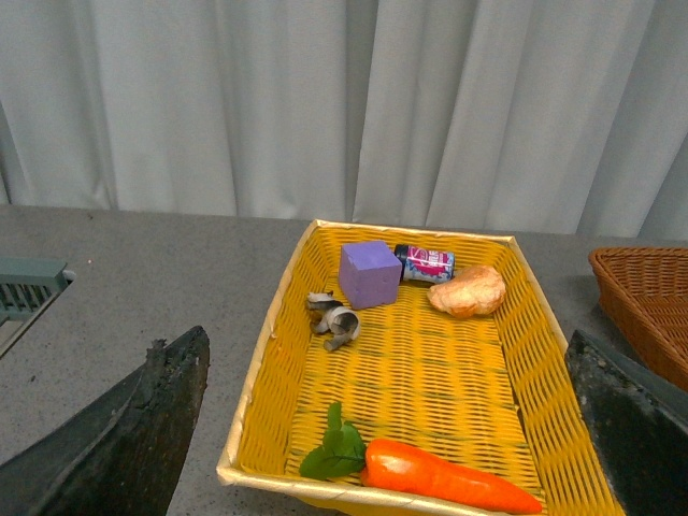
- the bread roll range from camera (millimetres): 494
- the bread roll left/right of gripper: right
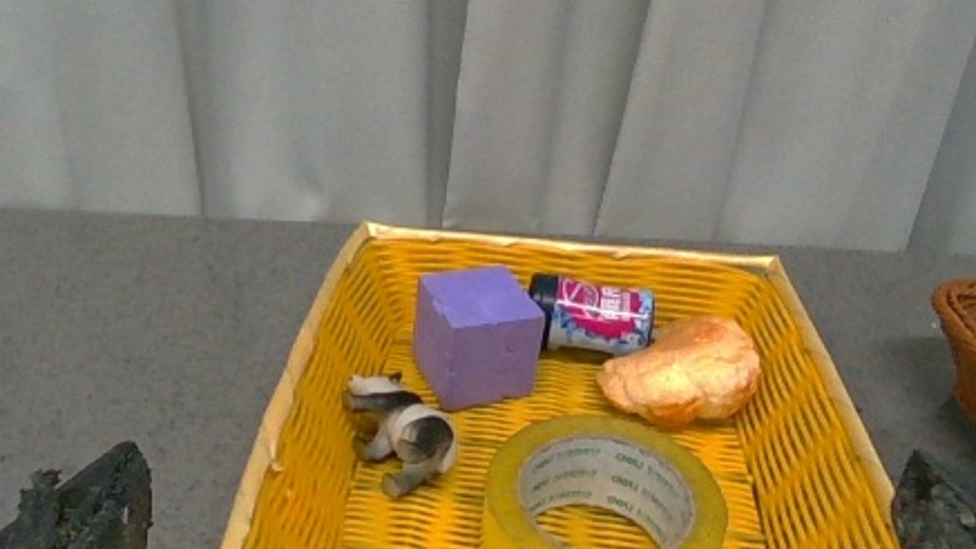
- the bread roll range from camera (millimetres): 494
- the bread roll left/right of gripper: right
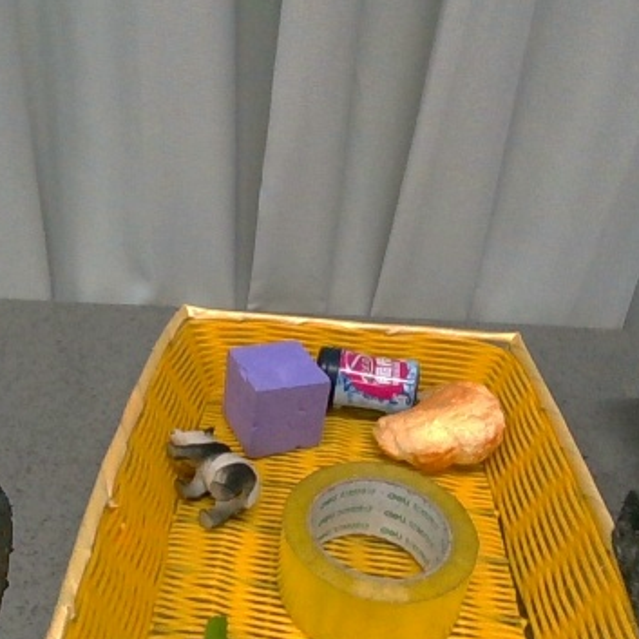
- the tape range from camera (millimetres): 371
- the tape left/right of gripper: right
